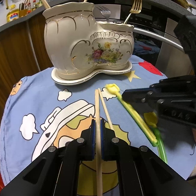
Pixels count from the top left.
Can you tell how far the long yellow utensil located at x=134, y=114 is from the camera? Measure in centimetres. 13.5
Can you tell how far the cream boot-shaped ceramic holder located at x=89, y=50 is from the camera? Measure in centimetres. 12.7
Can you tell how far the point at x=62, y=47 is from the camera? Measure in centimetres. 10.8
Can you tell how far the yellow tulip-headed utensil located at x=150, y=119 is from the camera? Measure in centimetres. 12.8
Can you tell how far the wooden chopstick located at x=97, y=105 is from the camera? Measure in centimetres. 14.9
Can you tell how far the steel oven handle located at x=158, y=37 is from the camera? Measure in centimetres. 23.0
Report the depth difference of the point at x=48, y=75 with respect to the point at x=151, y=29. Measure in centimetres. -5.3
